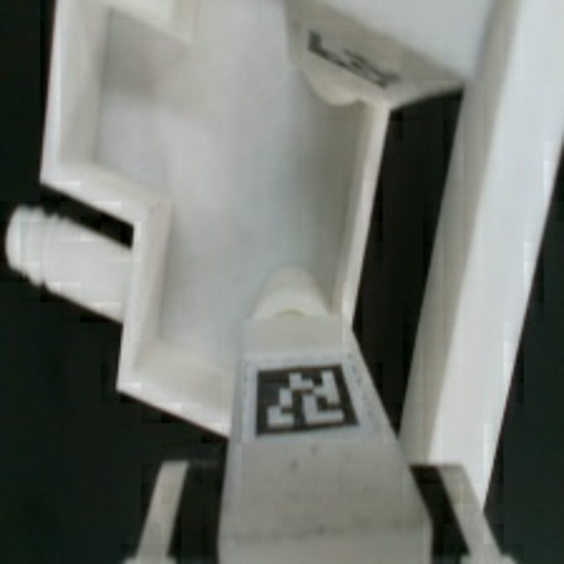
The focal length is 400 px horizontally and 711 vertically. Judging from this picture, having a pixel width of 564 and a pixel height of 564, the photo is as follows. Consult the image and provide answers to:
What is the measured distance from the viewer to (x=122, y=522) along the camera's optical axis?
0.17 m

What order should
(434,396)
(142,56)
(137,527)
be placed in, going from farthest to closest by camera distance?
1. (137,527)
2. (142,56)
3. (434,396)

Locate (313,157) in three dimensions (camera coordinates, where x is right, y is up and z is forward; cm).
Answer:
(1.0, 2.6, 15.0)

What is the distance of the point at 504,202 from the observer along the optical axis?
0.387ft

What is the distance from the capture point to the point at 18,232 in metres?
0.14

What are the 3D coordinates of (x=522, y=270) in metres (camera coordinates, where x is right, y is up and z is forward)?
(0.071, 0.001, 0.119)

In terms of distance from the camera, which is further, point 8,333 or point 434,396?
point 8,333

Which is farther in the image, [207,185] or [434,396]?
[207,185]

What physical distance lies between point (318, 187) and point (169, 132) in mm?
57

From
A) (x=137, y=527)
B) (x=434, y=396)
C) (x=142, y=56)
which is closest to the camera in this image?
(x=434, y=396)

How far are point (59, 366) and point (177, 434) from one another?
0.05m

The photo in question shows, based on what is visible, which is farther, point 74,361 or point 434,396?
point 74,361

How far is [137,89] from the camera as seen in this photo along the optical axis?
0.15m

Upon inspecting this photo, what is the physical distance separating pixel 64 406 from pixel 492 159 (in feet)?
0.55

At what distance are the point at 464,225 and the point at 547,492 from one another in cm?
8.4

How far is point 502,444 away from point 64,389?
0.18 metres

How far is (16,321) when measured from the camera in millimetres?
161

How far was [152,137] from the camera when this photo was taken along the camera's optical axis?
5.92 inches

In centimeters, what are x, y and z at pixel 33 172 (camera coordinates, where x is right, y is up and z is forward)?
(-9.7, 2.3, 15.4)

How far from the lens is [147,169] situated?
0.15 meters

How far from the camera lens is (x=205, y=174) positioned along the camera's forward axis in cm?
15.1

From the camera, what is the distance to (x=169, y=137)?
15.0cm

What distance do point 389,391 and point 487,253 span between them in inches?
2.05
